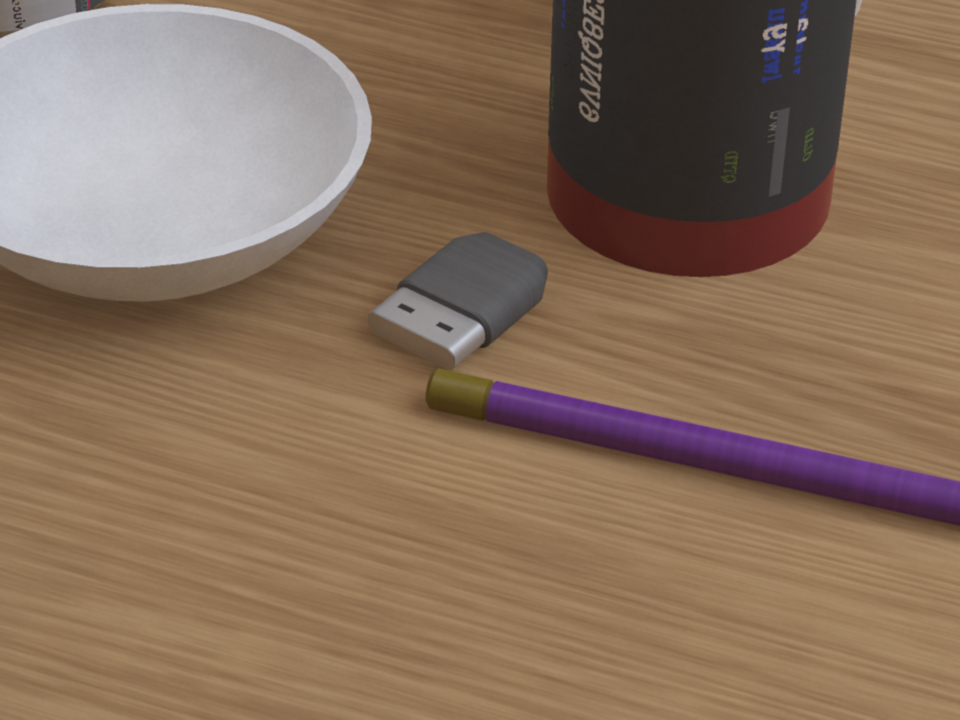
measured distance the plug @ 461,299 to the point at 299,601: 3.3 inches
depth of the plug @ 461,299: 21.1 inches
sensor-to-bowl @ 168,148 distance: 23.1 inches
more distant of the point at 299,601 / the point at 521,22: the point at 521,22
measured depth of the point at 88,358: 21.1 inches
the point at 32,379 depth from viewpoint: 20.8 inches
